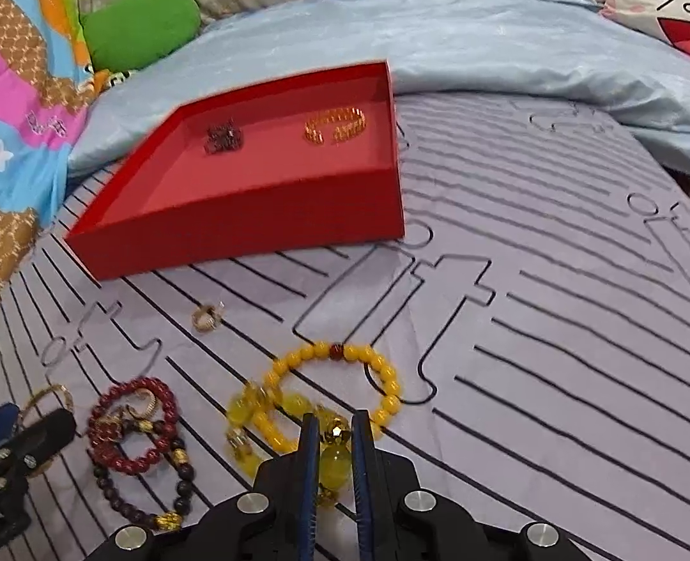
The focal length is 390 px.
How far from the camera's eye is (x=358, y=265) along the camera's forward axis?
0.23 meters

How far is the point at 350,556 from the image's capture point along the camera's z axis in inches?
4.81

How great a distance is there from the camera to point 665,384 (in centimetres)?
13.8

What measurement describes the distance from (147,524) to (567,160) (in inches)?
14.31

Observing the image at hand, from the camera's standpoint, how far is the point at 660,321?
0.16 meters

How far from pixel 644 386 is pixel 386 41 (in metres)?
0.51

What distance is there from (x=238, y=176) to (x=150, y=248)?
118 mm

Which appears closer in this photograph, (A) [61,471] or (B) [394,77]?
(A) [61,471]

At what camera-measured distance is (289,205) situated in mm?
217

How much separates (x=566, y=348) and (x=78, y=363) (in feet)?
0.95

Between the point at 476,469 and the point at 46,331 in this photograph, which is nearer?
the point at 476,469

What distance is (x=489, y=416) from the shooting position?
0.496 ft

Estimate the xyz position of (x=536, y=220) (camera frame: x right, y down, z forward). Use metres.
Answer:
(0.119, -0.040, 0.227)

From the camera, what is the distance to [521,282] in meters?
0.20

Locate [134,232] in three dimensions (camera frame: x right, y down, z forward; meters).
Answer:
(-0.138, -0.035, 0.235)

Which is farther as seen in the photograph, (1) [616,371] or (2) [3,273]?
(2) [3,273]

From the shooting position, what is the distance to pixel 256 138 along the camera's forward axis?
0.38 metres

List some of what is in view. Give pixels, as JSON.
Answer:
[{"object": "translucent yellow bead bracelet", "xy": [248, 411]}, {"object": "round yellow bead bracelet", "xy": [335, 353]}]
